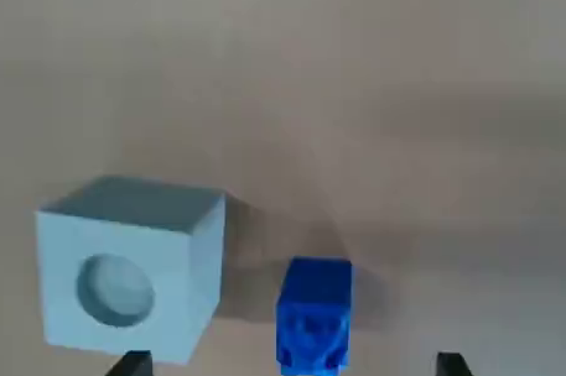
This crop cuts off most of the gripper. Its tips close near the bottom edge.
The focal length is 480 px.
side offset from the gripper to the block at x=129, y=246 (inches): left by 4.1
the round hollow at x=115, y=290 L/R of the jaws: left
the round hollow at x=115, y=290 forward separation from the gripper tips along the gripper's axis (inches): 5.4
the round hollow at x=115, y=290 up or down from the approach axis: down
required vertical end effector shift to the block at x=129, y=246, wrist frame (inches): up by 0.4
